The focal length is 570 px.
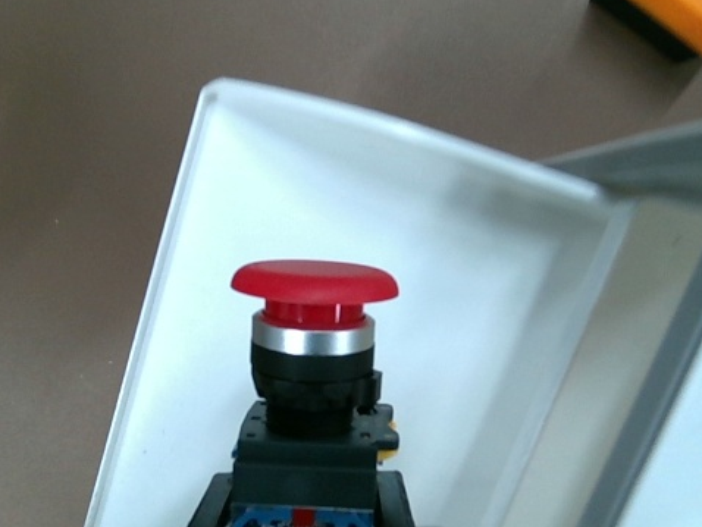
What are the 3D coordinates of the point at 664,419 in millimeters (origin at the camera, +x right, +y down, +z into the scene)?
(82, 41, 147)

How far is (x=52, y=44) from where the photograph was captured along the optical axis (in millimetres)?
393

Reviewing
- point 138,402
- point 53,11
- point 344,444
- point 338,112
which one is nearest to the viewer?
point 344,444

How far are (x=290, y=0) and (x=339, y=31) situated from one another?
0.039 metres

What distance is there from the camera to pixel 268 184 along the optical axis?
0.254 meters

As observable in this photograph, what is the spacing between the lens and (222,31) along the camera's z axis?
1.283 ft

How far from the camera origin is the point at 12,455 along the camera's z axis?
0.434m

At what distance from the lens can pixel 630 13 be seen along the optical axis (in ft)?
1.210

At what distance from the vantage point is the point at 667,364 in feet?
0.505

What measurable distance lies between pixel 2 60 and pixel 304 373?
0.391 m

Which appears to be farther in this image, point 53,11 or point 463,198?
point 53,11

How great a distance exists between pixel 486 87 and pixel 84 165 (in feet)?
0.940

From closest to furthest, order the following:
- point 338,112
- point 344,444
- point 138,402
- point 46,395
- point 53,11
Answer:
1. point 344,444
2. point 338,112
3. point 138,402
4. point 53,11
5. point 46,395

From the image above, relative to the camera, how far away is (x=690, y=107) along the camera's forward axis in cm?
39.3

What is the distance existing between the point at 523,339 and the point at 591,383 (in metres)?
0.048

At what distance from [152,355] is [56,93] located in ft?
0.781

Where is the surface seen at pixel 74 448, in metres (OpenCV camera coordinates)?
(-0.217, 0.145, 0.433)

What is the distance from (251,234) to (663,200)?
17.5 centimetres

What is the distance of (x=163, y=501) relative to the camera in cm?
27.2

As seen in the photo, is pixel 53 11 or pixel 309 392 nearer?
pixel 309 392

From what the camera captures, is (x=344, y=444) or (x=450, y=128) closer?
(x=344, y=444)

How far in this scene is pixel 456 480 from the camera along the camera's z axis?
27.2cm

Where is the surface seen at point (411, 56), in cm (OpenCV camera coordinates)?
(4.1, -14.0, 39.3)
